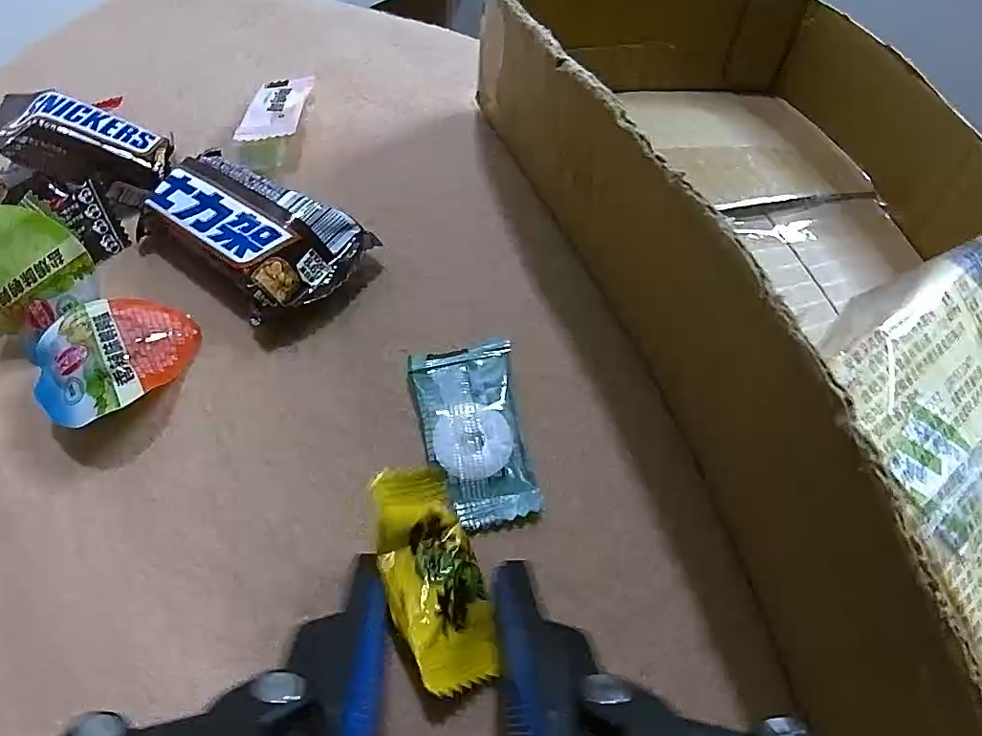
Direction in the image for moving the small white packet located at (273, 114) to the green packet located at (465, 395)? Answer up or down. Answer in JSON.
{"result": "down"}

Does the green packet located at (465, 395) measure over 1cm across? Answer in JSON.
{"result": true}

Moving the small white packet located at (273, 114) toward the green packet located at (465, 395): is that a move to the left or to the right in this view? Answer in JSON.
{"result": "right"}

